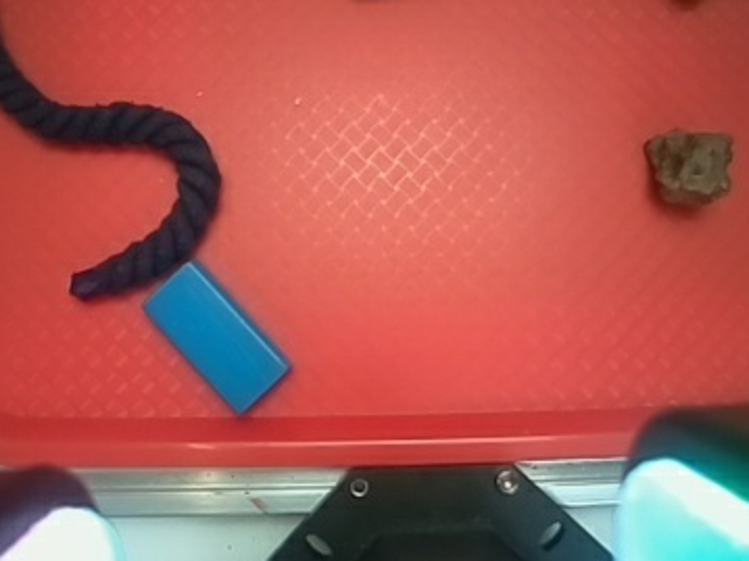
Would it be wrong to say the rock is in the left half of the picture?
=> yes
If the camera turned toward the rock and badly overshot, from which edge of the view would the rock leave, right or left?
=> left
